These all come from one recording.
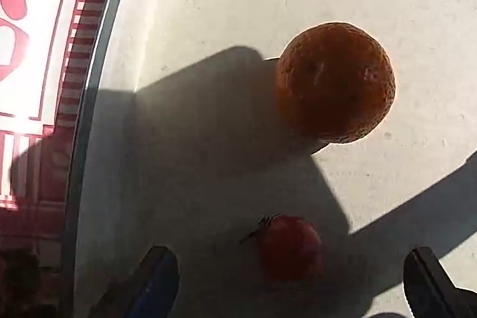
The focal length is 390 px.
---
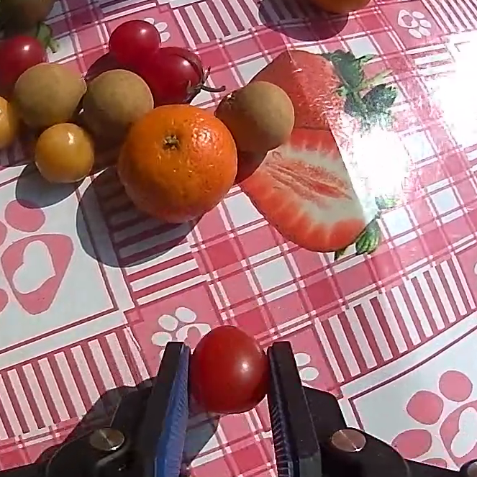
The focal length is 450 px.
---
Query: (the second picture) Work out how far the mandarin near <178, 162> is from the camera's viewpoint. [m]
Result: 0.130 metres
